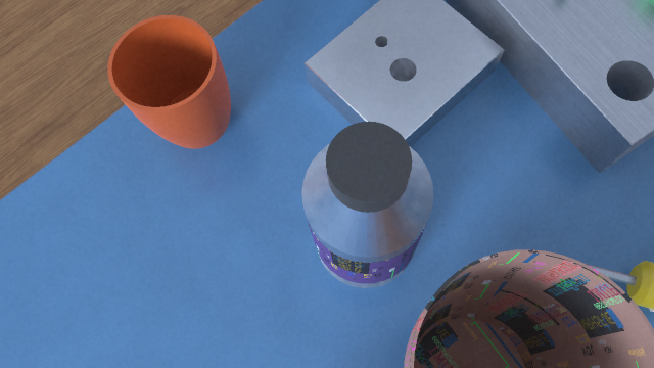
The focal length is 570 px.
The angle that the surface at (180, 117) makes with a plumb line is 1°.
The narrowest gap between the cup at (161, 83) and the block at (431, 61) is 4.4 cm.
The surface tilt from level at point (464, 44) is 0°.
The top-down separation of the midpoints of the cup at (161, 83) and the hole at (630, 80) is 23.1 cm.
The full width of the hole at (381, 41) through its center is 0.7 cm.
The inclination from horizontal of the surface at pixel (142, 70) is 86°.
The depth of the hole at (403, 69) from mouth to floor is 1.7 cm.
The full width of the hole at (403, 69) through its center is 1.5 cm.
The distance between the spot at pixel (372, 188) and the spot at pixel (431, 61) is 14.5 cm.
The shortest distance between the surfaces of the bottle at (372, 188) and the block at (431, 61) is 1.9 cm.
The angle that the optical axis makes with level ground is 71°.
